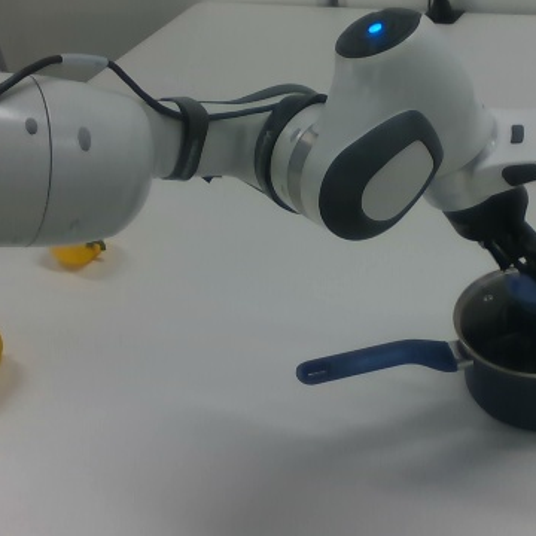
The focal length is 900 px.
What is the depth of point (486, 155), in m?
0.74
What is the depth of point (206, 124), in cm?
72.1
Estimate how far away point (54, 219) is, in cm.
54.6
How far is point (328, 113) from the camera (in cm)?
69.0
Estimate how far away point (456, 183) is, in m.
0.75
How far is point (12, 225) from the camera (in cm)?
54.0
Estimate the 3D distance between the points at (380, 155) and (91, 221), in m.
0.22
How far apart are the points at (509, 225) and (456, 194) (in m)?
0.07
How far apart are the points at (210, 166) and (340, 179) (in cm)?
12.4
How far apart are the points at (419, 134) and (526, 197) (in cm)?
17.2
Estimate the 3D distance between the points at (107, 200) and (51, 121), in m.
0.06
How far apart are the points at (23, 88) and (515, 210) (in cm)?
44.1
